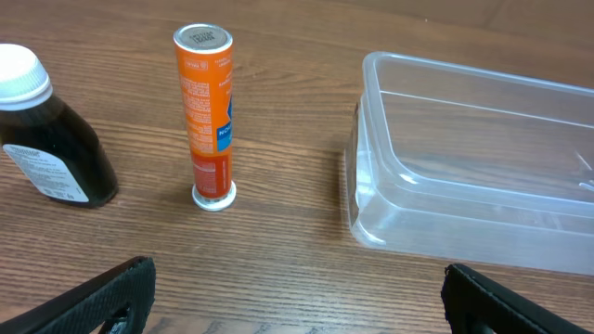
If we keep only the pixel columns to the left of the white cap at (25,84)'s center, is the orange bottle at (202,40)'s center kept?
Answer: no
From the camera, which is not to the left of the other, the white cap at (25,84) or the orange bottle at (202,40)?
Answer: the orange bottle
